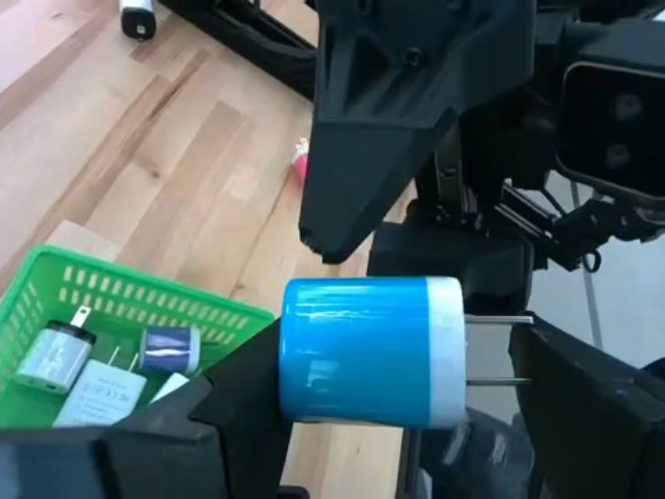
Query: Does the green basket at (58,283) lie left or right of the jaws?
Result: left
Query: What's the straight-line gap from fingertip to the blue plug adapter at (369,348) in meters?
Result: 0.032
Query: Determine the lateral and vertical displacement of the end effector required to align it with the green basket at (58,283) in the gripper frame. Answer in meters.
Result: left 0.201 and down 0.056
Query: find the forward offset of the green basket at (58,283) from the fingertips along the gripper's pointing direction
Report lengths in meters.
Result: 0.156
